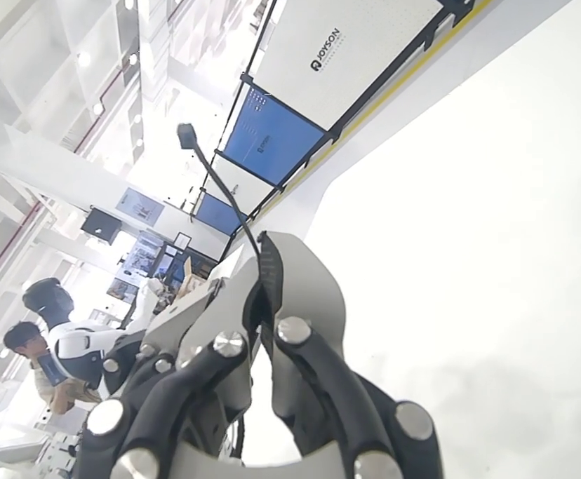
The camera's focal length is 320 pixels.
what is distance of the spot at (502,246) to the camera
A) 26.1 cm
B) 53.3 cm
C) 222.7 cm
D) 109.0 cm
A
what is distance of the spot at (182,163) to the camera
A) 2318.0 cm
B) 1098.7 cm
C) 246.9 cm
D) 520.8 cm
D
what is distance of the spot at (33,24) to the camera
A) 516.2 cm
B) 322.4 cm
B
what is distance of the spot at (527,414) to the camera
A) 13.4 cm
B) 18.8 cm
B
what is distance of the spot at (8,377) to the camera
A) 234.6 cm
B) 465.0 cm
B
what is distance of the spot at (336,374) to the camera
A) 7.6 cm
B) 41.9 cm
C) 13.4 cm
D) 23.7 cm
A
